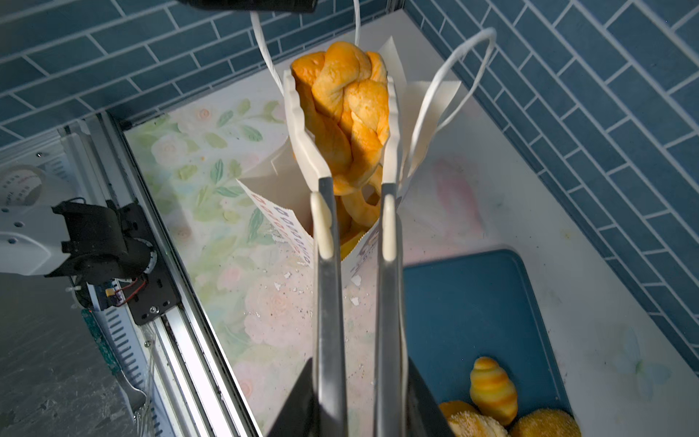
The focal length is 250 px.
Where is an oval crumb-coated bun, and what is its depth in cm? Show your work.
Pixel: (547, 422)
Endpoints: (516, 422), (575, 422)
Span in the image = 575 − 516 = 59 px
Actual span ≈ 9.8 cm
Depth = focal length × actual span ÷ span in the image = 250 × 9.8 ÷ 59 = 41.5 cm
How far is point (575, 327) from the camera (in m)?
0.464
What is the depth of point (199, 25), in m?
0.476
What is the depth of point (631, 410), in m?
0.437
